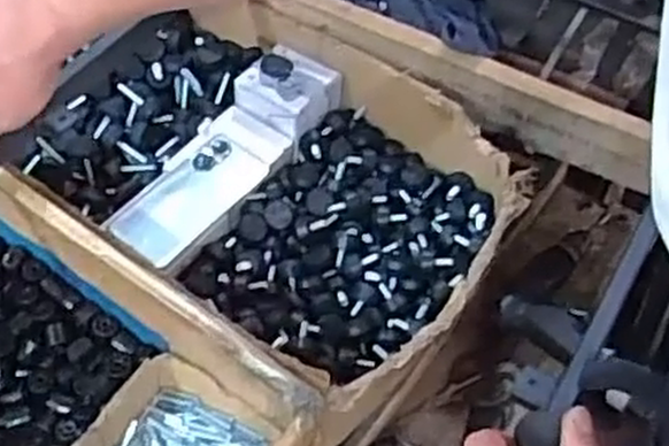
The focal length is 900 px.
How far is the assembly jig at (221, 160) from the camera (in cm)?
89.0
